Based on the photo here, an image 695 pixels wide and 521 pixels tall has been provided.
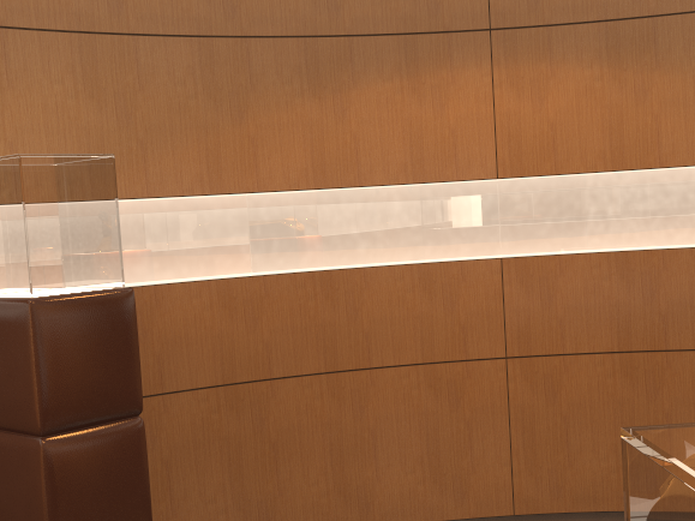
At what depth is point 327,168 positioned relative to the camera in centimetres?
530

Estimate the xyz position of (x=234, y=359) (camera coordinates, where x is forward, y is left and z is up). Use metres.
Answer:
(5.15, 0.55, -0.48)

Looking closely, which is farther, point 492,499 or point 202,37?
point 492,499

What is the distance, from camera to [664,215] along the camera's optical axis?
535cm

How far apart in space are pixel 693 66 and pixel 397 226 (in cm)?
164

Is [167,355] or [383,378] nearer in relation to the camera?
[167,355]

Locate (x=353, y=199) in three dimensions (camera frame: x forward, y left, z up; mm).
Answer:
(5346, -30, 302)

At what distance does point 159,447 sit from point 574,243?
2305 millimetres

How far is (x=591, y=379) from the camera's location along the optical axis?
5454 mm

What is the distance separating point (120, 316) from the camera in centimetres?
393

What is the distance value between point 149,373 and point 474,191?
1866mm

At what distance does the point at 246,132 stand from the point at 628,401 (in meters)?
2.36

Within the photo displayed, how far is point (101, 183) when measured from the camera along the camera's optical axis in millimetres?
3926

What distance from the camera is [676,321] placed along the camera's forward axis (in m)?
5.36

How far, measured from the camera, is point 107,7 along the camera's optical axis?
4.83m

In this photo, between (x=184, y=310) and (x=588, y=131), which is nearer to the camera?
(x=184, y=310)

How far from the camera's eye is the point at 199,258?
5.07 metres

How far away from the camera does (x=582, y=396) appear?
17.9 ft

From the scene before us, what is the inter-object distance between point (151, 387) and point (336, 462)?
105 cm

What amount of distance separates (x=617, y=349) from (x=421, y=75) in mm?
1712

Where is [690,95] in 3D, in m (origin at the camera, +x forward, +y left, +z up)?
(5.28, -1.69, 0.81)
